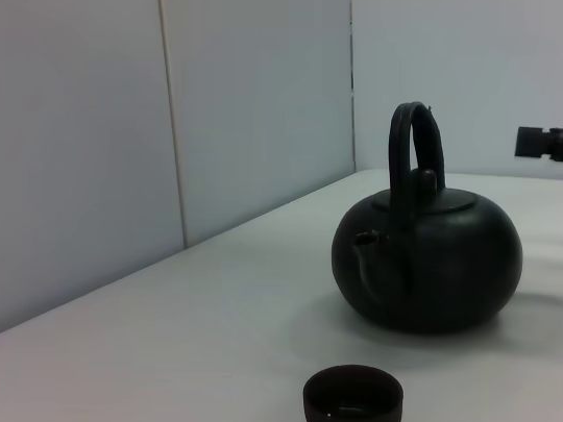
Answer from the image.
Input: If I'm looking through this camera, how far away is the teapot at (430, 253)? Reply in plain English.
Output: The z-distance from the camera to the teapot at (430, 253) is 0.40m.
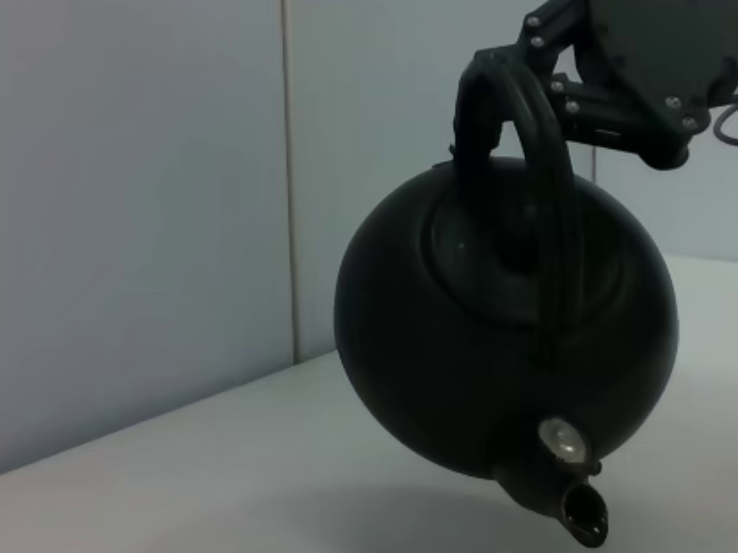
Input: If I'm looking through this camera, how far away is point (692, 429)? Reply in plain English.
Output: The z-distance from the camera to point (692, 429) is 0.54m.
